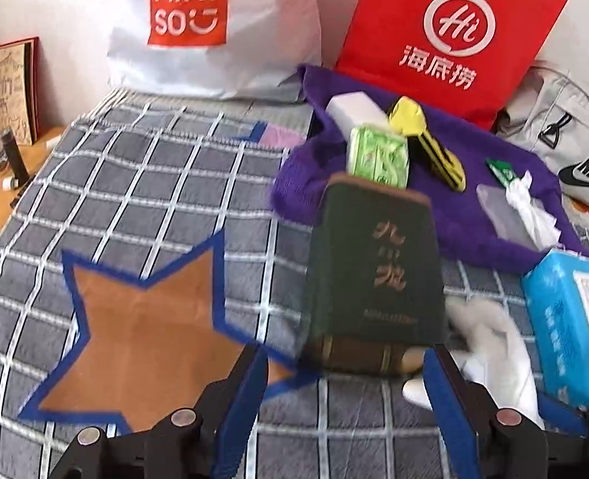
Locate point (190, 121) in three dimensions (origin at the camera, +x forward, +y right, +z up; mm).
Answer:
(325, -109, 121)

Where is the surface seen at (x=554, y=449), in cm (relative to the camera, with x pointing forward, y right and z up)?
(5.3, 6.2, -5.1)

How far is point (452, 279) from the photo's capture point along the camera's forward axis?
26.9 centimetres

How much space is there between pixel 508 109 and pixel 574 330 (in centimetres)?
33.3

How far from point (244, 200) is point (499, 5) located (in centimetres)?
35.1

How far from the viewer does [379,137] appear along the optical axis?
0.286m

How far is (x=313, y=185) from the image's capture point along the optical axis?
0.245m

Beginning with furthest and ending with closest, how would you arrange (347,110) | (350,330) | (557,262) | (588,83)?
(588,83) > (347,110) > (557,262) > (350,330)

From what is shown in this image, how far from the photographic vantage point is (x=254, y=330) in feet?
0.698

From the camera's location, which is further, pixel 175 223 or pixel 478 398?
pixel 175 223

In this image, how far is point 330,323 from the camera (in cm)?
16.3

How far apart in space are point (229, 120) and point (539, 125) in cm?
41.9

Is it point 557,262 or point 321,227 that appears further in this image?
point 557,262

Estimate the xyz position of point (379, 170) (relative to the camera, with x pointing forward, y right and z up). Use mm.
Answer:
(272, 69, 58)

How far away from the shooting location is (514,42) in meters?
0.293

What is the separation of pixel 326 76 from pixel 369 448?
365 millimetres

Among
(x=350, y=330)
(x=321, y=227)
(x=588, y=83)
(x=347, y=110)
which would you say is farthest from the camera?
(x=588, y=83)

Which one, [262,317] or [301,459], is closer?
[301,459]

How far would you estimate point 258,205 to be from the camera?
274mm

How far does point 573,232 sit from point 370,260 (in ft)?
1.045

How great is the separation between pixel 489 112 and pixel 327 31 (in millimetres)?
244

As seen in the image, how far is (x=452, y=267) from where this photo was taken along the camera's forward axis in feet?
0.908

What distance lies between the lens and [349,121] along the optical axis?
0.325m
